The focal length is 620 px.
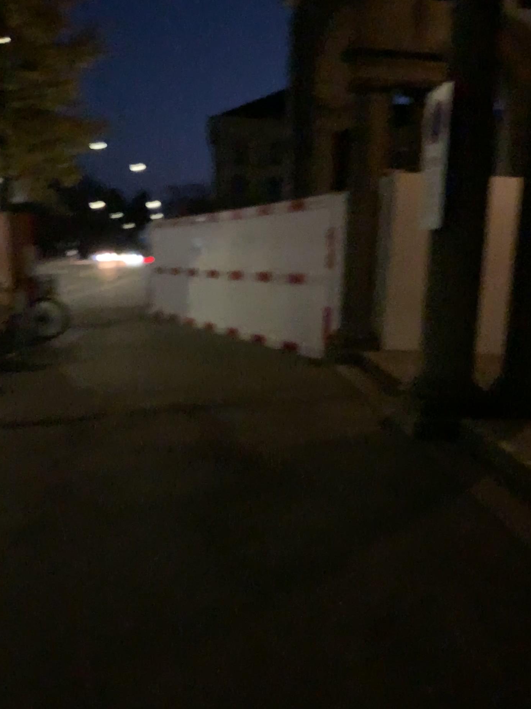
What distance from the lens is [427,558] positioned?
2842 mm

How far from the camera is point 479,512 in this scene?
3362 millimetres

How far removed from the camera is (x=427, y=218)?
459 centimetres

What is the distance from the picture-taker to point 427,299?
467 centimetres

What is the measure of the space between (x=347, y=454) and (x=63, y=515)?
6.34 ft

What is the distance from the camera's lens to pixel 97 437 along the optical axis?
4.65m

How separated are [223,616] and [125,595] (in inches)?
16.5

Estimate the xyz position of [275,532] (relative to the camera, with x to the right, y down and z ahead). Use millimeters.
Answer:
(50, 883, 3088)

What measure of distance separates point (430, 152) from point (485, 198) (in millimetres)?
530

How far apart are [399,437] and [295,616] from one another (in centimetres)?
248

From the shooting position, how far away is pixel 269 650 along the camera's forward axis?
2150 mm

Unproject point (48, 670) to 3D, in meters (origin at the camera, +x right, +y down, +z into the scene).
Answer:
(-0.71, 1.03, 2.04)

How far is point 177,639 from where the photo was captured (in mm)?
2204

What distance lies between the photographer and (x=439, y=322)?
4.65m

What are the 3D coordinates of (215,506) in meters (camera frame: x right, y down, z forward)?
(-0.27, 0.83, 3.39)

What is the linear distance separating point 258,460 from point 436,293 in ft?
5.99

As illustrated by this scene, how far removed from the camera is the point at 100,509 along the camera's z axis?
3340 mm

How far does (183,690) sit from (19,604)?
33.5 inches
